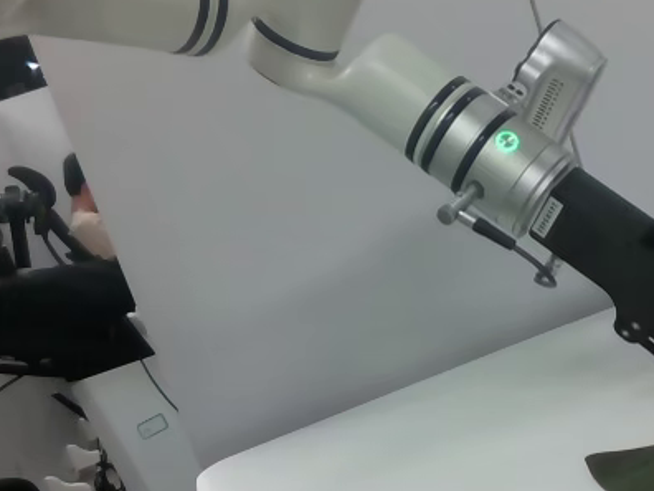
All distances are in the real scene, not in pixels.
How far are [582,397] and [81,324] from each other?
3.956 ft

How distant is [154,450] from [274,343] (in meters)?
0.961

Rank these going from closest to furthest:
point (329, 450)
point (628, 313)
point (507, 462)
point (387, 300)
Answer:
point (628, 313)
point (507, 462)
point (329, 450)
point (387, 300)

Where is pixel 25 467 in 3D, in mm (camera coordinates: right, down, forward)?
(-1087, 802, 3650)

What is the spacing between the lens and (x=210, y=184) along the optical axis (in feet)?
2.792

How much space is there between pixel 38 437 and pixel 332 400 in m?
3.292

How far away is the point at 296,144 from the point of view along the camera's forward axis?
85.5 centimetres

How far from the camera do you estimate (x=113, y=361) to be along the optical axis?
1734 millimetres

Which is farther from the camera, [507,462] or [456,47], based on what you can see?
[456,47]

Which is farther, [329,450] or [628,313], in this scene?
[329,450]

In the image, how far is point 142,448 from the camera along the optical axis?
5.740 ft

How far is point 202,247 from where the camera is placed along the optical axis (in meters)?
0.855

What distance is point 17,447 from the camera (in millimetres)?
3676

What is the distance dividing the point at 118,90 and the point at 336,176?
192 mm

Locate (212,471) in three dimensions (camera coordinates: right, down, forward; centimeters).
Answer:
(-9.3, 18.4, 80.9)

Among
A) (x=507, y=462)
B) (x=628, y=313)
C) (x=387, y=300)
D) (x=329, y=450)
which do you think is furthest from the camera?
(x=387, y=300)

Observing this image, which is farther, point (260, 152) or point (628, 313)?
point (260, 152)

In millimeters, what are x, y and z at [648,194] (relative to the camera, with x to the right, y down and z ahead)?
(288, -46, 893)

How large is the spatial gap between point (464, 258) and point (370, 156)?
12.3cm

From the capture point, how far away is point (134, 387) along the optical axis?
1741mm

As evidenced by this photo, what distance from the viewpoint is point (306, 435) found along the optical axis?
819mm

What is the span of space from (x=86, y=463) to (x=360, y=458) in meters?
3.547

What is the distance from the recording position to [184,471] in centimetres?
176.0
